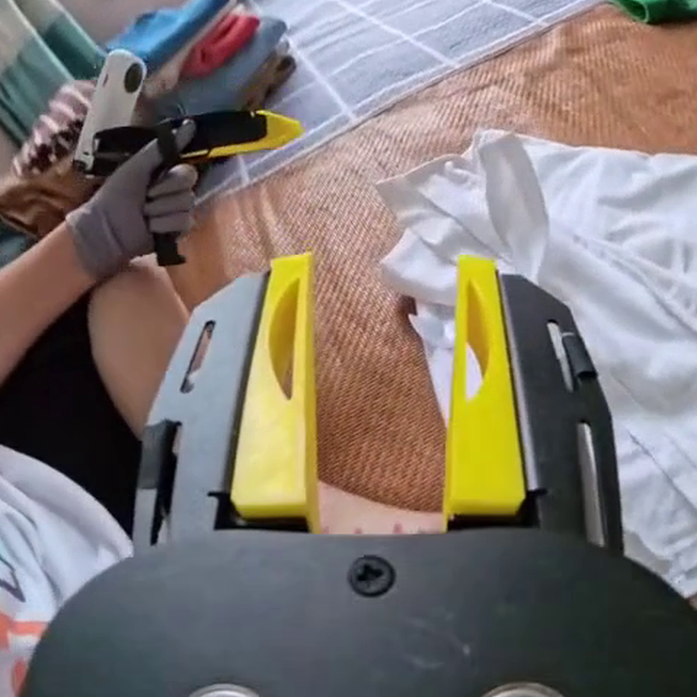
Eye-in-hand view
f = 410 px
Straight-line distance, the surface at [588, 73] to the surface at [528, 35]: 211 millimeters.
Checking the surface at [76, 124] against the surface at [370, 339], the one with less depth is the surface at [370, 339].
The surface at [376, 22] appears at a camera distance of 914 millimeters.
